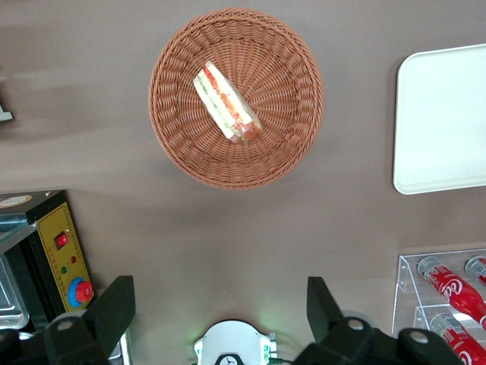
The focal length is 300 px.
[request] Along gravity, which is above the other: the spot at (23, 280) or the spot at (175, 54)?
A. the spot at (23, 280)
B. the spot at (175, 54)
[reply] A.
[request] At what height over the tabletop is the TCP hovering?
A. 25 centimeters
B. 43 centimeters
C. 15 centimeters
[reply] B.
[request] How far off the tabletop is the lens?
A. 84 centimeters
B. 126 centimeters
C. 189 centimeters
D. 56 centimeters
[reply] D.
